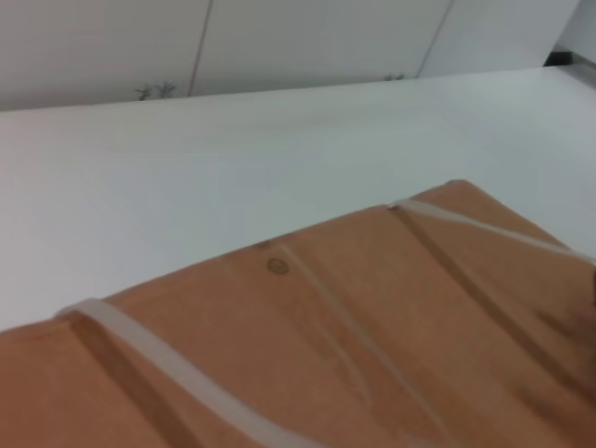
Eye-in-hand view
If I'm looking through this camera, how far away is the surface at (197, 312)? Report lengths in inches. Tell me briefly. About 14.4 inches.
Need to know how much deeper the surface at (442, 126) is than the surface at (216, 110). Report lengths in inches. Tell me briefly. Just about 4.6 inches.
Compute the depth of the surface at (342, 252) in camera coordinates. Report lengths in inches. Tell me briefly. 17.9 inches or so.
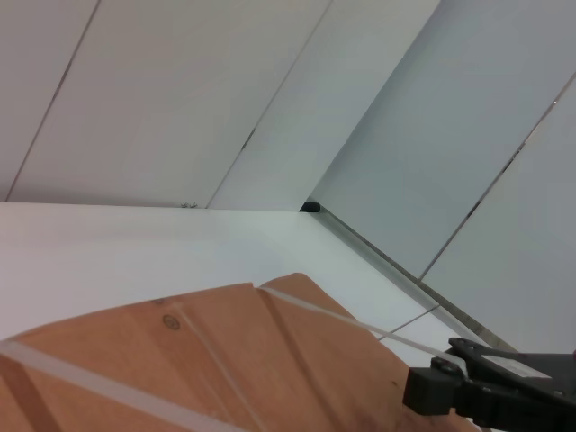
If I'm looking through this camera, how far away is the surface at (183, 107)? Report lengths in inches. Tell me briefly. About 27.2 inches.
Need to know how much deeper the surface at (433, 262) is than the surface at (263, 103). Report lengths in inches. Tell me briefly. Just about 10.8 inches.
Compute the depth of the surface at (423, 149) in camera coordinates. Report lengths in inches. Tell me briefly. 42.9 inches or so.
